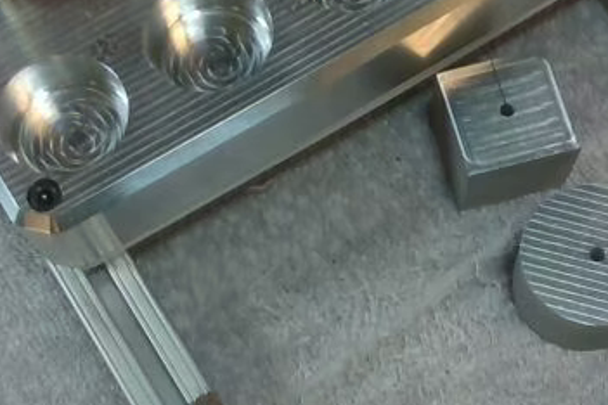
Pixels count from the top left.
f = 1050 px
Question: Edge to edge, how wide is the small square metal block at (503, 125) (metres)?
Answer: Something like 0.044 m.

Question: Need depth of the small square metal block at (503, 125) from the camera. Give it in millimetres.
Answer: Its depth is about 355 mm.

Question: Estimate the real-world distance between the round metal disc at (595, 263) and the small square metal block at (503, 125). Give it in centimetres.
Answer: It comes to 5.7 cm.

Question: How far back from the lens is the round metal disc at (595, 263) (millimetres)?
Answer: Looks like 342 mm.

